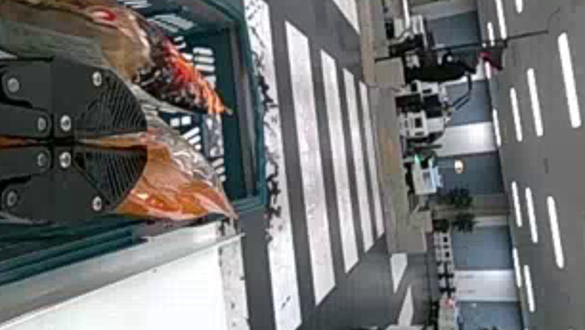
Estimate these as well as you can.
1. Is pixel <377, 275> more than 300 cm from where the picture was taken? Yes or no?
Yes.
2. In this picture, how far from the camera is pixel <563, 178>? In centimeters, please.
670.6 cm.
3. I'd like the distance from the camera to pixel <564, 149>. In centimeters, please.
630.7 cm.
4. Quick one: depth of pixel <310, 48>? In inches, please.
150.4 in.
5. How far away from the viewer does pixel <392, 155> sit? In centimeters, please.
753.7 cm.
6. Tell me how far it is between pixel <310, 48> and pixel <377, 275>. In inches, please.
125.4 in.
